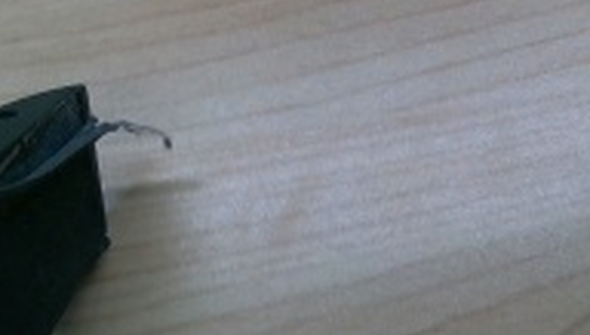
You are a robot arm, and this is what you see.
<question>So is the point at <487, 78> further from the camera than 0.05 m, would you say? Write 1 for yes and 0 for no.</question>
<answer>1</answer>
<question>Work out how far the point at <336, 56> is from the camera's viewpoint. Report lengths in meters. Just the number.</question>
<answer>0.128</answer>
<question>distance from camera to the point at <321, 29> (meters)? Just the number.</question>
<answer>0.130</answer>
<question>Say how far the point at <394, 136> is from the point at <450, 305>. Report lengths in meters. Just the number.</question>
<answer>0.031</answer>
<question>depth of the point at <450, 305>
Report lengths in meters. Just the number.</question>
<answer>0.112</answer>
